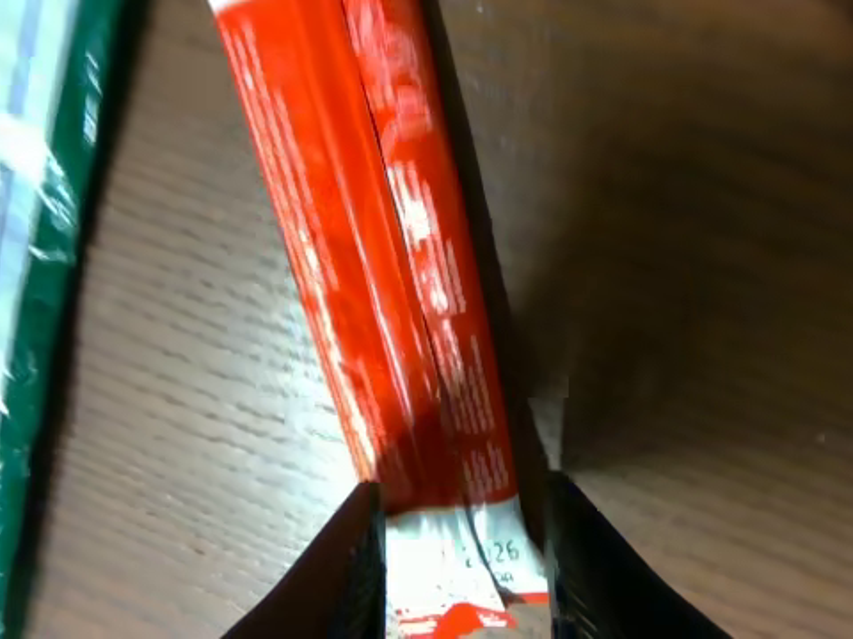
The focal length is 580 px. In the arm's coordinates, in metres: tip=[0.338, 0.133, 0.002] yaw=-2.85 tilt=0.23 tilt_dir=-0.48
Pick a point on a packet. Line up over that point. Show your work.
Packet: pixel (331, 59)
Going straight down, the gripper lands at: (449, 525)
Error right in the picture ~ -0.016 m
Error up in the picture ~ 0.072 m
Picture right, in the arm's axes = (cos(yaw), sin(yaw)) = (cos(-2.85), sin(-2.85)) = (-0.958, -0.287)
Picture up, in the arm's axes = (-sin(yaw), cos(yaw)) = (0.287, -0.958)
Move = error right * picture right + error up * picture up = -0.016 * (-0.958, -0.287) + 0.072 * (0.287, -0.958) = (0.036, -0.064) m
Goal = tip + move = (0.338, 0.133) + (0.036, -0.064) = (0.374, 0.069) m
Distance to move = sqrt(0.036**2 + (-0.064)**2) = 0.073 m
Lined up to begin with (within 0.02 m)? 0.073 >= 0.02, so no
